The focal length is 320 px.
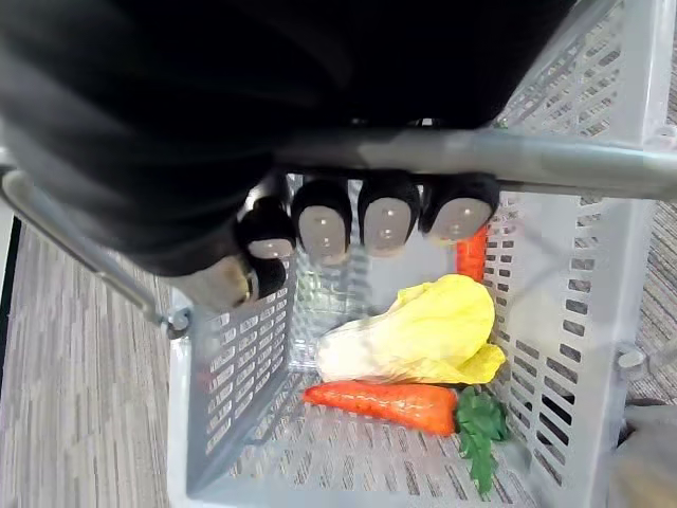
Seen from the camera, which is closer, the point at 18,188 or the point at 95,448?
the point at 18,188

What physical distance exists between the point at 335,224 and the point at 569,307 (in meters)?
0.197

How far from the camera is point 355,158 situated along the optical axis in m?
0.075

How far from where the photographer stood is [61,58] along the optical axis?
3.6 centimetres

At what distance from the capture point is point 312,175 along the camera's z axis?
82 mm

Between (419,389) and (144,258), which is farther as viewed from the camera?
(419,389)

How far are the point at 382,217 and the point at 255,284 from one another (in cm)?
4.3

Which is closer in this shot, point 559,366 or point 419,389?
point 559,366

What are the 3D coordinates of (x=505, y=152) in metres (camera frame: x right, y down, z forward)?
(0.041, -0.027, 0.076)

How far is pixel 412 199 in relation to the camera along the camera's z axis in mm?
75

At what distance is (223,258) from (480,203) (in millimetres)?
64

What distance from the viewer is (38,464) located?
0.811 metres

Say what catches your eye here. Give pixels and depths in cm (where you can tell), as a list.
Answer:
- orange carrot (381, 404): 30.1 cm
- pale yellow cabbage (422, 338)

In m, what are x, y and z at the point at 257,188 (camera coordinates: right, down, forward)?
(-0.020, -0.021, 0.086)

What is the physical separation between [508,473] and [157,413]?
2.363 feet

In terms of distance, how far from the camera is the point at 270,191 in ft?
0.289

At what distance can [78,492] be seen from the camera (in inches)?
28.19

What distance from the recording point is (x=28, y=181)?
0.286ft
